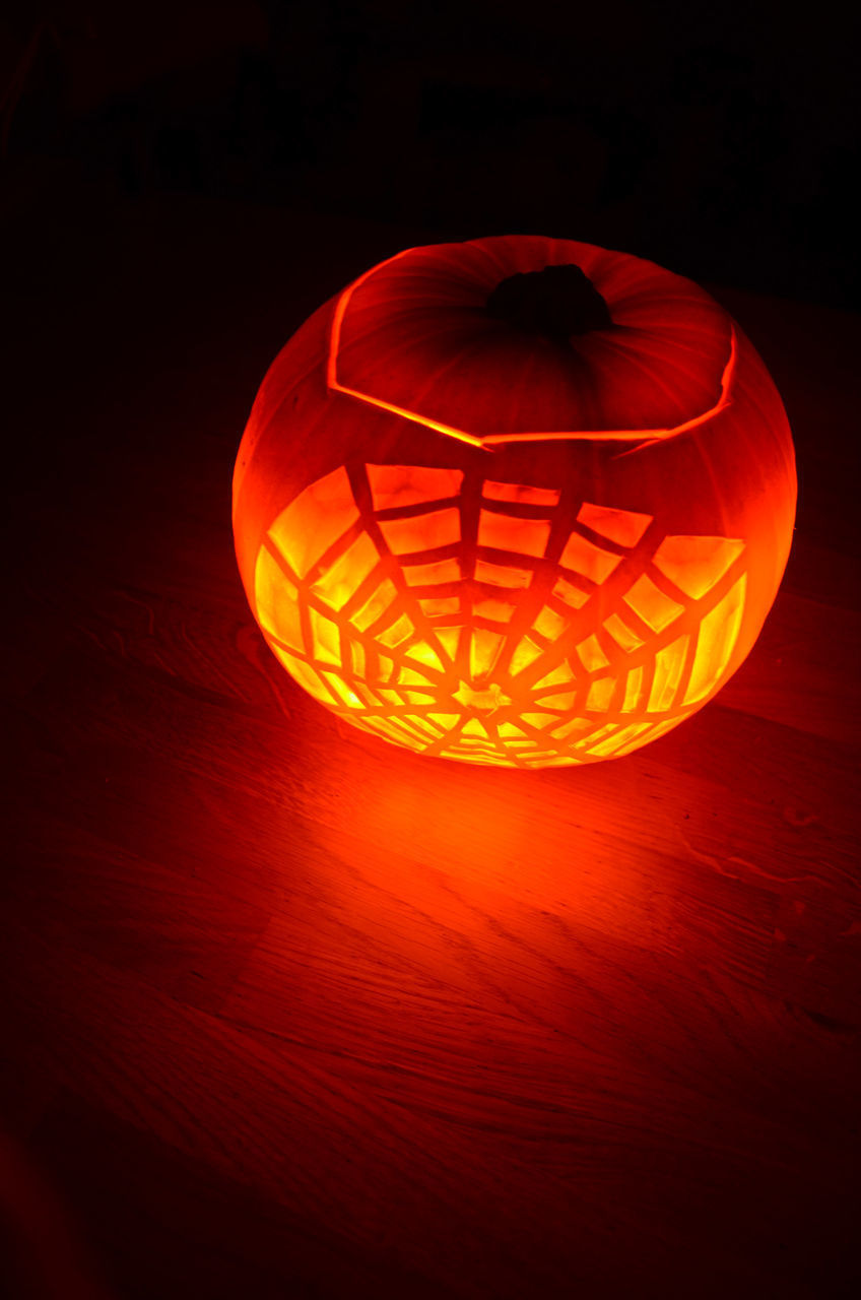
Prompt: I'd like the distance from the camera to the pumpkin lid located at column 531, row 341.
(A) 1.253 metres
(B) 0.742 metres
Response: B

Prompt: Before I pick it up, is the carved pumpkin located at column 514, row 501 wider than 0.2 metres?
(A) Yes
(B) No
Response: A

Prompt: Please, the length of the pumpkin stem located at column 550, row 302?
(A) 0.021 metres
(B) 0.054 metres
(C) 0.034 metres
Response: B

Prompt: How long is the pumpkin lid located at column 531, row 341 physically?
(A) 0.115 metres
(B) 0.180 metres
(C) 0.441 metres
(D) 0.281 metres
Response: B

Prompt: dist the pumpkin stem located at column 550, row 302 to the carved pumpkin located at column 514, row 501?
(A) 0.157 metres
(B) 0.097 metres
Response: B

